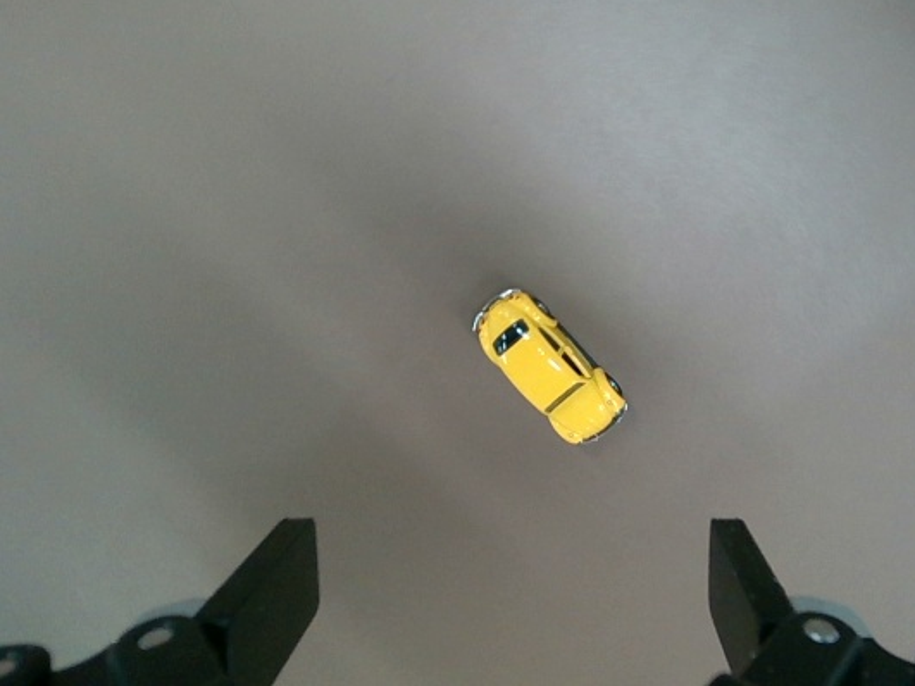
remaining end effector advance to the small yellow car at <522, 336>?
0.238 m
